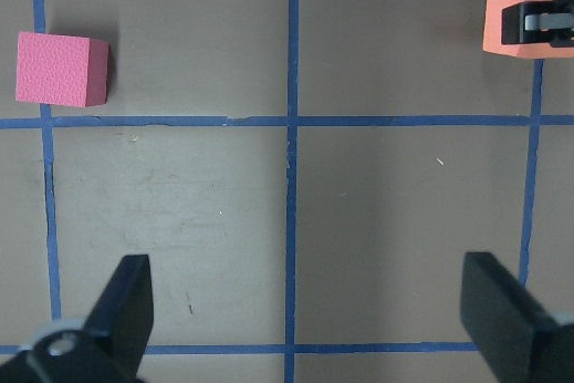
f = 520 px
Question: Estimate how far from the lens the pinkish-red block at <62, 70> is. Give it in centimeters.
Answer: 44.0 cm

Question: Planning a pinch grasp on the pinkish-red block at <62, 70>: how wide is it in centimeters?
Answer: 7.8 cm

